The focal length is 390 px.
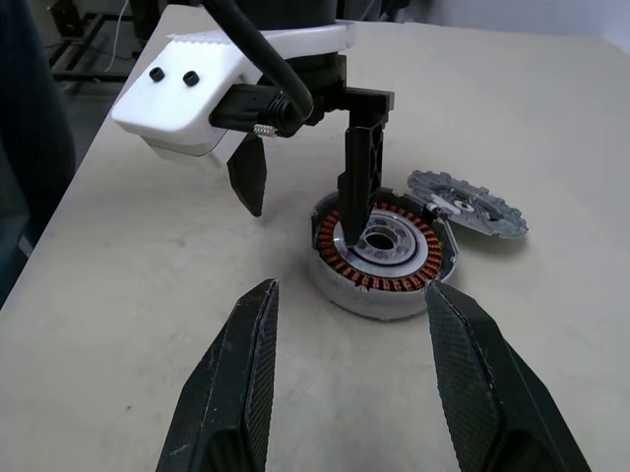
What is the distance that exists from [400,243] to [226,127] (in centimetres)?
13.4

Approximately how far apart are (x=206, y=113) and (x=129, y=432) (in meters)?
0.131

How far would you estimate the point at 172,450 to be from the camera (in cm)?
5.7

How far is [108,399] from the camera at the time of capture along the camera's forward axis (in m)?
0.168

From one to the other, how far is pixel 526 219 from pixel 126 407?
282 millimetres

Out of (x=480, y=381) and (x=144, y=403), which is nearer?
(x=480, y=381)

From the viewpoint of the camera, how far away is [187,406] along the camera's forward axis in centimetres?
6.2

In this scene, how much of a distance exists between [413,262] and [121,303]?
0.523ft

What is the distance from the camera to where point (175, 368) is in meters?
0.182

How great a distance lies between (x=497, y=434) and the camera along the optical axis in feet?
0.200

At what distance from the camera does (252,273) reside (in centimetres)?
22.9

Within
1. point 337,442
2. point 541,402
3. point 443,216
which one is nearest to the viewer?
point 541,402

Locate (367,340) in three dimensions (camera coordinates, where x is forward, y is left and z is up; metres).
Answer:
(0.201, -0.030, -0.054)

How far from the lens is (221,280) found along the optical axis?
0.223 metres

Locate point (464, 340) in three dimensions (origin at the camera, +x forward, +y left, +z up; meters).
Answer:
(0.075, -0.030, -0.021)

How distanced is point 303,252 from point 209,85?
5.29 inches

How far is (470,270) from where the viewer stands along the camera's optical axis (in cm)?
24.5

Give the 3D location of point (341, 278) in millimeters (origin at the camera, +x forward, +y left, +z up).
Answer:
(204, -17, -23)

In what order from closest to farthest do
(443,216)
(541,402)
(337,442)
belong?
(541,402) → (337,442) → (443,216)

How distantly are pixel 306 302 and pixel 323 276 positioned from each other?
0.017 metres

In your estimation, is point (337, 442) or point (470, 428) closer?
point (470, 428)

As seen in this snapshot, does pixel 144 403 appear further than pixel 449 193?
No

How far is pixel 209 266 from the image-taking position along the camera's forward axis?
230 mm
